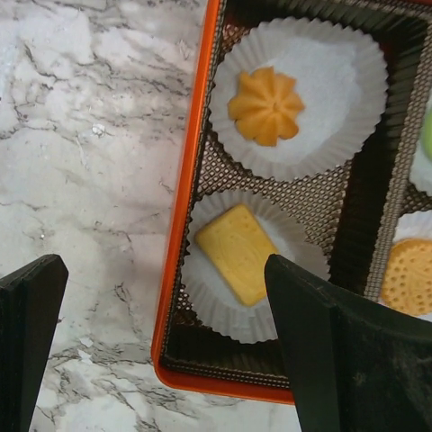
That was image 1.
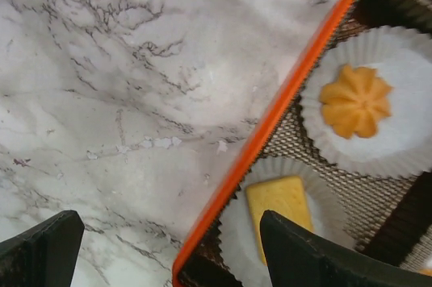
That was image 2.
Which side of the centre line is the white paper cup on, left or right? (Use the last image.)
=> right
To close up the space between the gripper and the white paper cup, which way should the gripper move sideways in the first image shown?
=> right
